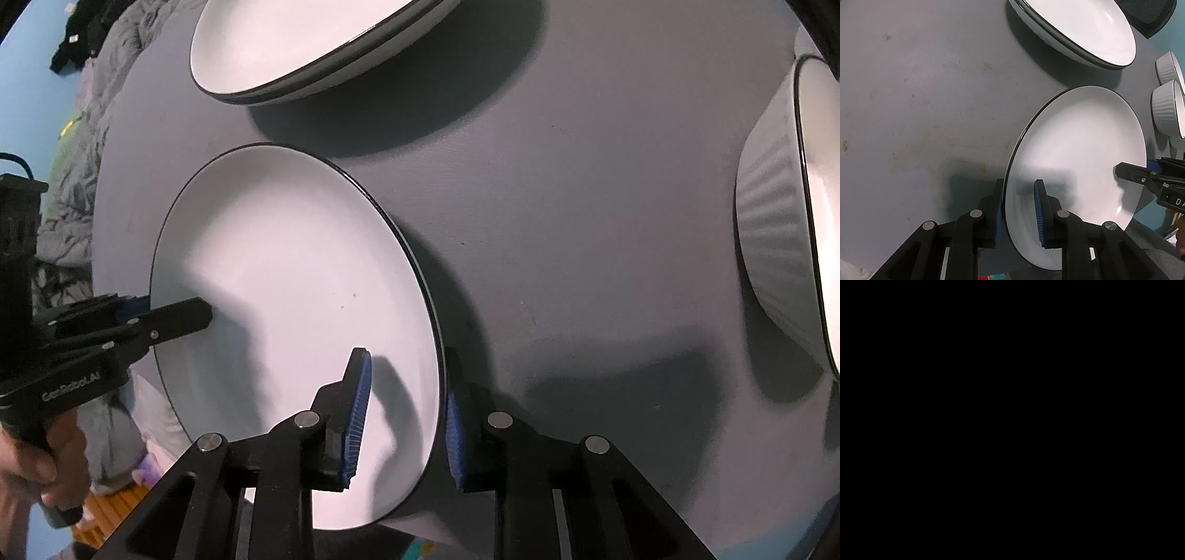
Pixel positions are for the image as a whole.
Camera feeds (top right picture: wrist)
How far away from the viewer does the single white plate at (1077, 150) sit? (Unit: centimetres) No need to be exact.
14 cm

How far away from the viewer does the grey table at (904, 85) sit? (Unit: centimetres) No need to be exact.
10 cm

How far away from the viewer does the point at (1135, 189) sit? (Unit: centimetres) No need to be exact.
14 cm

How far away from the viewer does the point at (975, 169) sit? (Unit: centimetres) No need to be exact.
12 cm

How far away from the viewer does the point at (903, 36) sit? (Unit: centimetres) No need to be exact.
9 cm

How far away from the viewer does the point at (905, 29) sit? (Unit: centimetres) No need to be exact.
9 cm

